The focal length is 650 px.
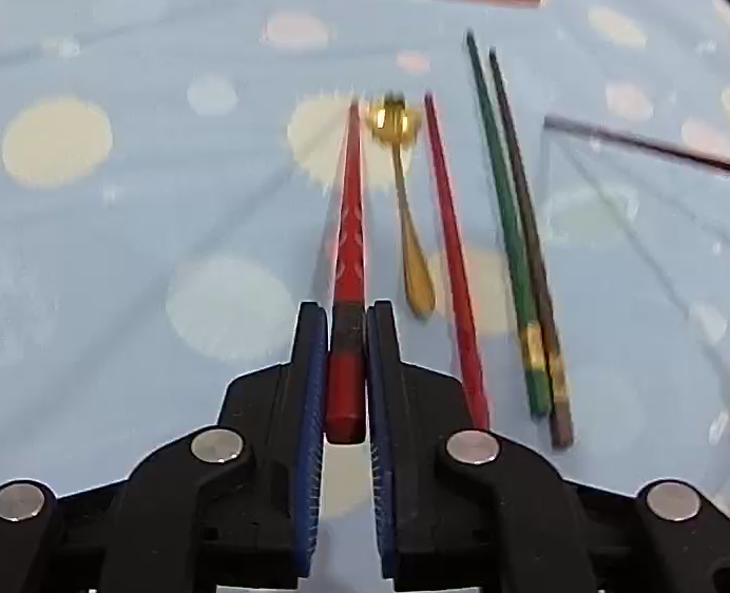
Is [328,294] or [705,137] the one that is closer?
[328,294]

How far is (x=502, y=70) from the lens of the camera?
0.366m

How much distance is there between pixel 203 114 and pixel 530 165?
0.554 feet

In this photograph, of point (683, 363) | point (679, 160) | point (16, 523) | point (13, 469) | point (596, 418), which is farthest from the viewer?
point (679, 160)

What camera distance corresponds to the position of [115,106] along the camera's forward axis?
282 millimetres

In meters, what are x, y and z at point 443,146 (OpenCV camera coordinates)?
(0.040, -0.075, 0.320)

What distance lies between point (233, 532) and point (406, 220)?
8.95 inches

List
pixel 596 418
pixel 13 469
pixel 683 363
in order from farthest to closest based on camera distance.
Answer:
pixel 683 363
pixel 596 418
pixel 13 469

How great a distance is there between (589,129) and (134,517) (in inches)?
13.67

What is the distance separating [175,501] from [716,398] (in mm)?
277

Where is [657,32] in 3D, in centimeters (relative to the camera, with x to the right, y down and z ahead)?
(23.2, -19.4, 43.8)

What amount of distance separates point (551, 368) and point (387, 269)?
0.081 meters

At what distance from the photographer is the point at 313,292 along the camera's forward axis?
26.0 cm

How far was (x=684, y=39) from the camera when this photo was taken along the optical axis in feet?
1.458

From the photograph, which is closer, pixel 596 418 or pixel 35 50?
pixel 596 418

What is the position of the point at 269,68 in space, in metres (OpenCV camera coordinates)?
(-0.050, -0.117, 0.319)

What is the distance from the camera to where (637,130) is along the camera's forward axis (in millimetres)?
366

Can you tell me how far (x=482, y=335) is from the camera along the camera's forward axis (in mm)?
268

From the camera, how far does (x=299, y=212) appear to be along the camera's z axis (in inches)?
10.98

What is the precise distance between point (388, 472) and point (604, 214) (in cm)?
27.1

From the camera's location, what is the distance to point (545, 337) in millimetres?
270

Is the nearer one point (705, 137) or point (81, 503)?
point (81, 503)

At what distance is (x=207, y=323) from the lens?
0.794ft
